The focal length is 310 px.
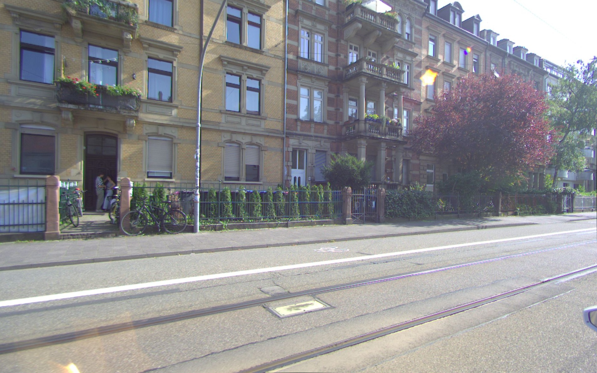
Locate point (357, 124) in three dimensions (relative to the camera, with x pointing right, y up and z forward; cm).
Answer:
(350, 382, 1904)

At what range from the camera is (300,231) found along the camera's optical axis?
33.9 feet

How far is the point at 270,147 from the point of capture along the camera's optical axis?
58.6 ft

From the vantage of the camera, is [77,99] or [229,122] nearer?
[77,99]

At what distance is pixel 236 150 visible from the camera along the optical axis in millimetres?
17015

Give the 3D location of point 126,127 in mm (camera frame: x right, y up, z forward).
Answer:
(-7884, 2657, 13872)

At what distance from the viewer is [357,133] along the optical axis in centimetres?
1883

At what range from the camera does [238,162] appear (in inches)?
668

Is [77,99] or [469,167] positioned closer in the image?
[77,99]

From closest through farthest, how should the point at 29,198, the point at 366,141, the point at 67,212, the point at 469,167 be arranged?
the point at 29,198 → the point at 67,212 → the point at 469,167 → the point at 366,141

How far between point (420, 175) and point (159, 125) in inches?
778

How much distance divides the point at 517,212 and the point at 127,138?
24.0 m

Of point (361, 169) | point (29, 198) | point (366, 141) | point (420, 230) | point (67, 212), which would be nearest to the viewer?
point (29, 198)

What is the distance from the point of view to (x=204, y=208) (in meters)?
10.7

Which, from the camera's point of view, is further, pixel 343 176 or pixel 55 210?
pixel 343 176

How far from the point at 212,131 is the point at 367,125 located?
11.1m

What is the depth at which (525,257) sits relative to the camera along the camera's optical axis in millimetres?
6992

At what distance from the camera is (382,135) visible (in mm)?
19907

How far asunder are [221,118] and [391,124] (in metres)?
11.0

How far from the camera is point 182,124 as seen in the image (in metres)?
15.4

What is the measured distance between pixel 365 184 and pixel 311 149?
4.38 m

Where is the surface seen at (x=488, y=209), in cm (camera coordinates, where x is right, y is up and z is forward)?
(1196, -126, 1946)

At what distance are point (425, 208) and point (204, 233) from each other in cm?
1170
